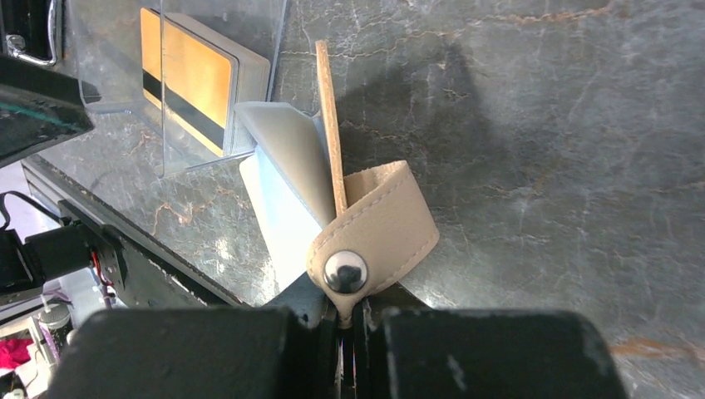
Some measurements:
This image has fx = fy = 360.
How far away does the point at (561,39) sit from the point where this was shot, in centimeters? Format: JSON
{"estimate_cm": 11.3}

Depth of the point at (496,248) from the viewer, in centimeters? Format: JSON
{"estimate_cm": 14.7}

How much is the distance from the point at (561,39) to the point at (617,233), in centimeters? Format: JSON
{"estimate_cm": 6.6}

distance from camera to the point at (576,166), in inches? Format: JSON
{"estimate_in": 4.8}

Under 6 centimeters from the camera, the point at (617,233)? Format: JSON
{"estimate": false}

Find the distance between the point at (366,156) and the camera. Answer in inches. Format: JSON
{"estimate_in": 6.8}

